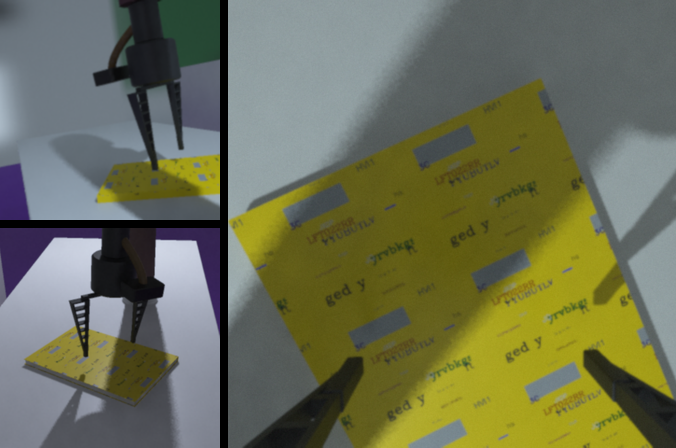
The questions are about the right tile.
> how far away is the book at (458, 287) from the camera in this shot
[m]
0.157 metres
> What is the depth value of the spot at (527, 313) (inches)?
6.3 inches
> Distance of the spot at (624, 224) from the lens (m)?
0.170 metres
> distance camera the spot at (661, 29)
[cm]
16.2 centimetres
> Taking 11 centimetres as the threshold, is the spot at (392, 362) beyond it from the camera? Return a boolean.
true
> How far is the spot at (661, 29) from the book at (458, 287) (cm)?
18.0 centimetres
